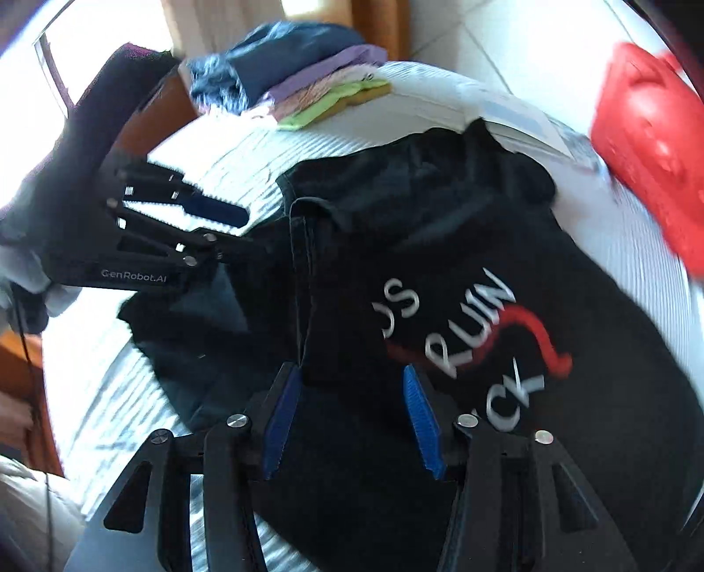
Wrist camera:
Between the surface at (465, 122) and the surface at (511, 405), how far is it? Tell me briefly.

Around 327 millimeters, point to point.

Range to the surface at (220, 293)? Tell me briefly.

Depth: 159 millimeters.

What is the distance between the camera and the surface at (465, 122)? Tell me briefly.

Somewhere near 274 millimeters.

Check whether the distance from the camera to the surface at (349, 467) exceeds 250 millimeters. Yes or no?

no

